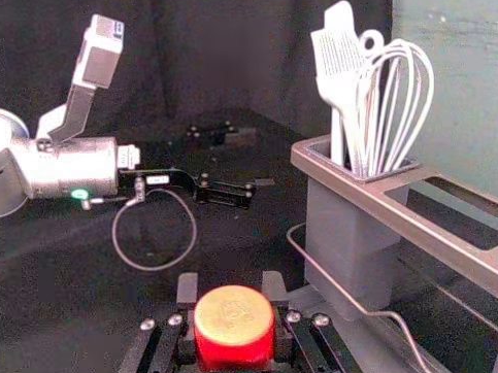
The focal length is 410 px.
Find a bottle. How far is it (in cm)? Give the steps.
Location: (234, 329)
Edge pixels: (194, 329), (275, 323)
Size in pixels = √((275 - 194)² + (329 - 323)²) = 81 px
Real size ≈ 2.6 cm
Distance = focal length · real size / size in pixels = 410 · 2.6 / 81 = 13.2 cm
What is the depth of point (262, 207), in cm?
52.6
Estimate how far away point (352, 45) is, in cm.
27.1
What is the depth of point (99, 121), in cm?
83.5
